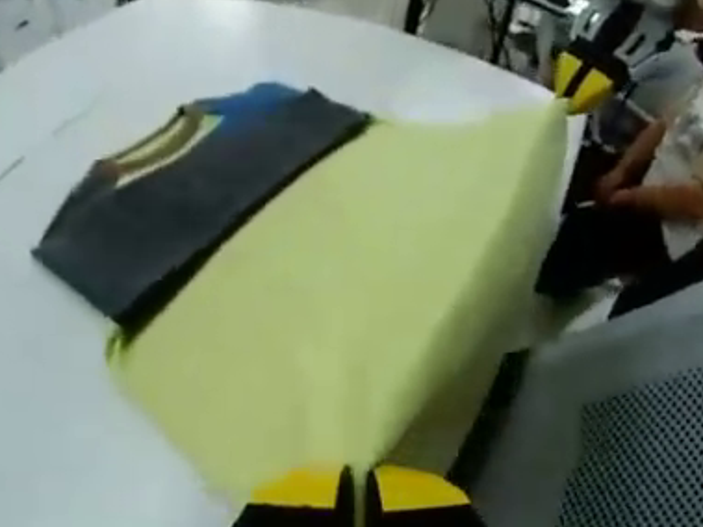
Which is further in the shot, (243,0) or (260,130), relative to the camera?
(243,0)

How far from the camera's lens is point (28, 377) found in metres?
0.207

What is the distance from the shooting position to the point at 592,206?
96.1cm

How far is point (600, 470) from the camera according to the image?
141mm

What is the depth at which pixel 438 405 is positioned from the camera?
5.36 inches

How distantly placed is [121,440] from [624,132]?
1.616 meters

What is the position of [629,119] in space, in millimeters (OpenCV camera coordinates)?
(1012, -556, 1115)

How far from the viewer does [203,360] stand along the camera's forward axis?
8.95 inches

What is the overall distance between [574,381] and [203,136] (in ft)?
1.280

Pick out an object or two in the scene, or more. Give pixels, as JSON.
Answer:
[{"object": "white mesh office chair", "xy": [674, 514]}]

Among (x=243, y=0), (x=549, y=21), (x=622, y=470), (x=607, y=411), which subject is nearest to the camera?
(x=622, y=470)

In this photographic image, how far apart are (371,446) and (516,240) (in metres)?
0.135

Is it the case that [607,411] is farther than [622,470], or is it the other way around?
[607,411]

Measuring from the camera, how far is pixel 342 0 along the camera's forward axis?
10.851 ft

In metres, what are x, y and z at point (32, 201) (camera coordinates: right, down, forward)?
(-0.339, -0.075, 0.315)

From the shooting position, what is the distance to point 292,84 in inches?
18.24

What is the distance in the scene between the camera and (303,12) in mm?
686

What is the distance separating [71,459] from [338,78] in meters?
0.498
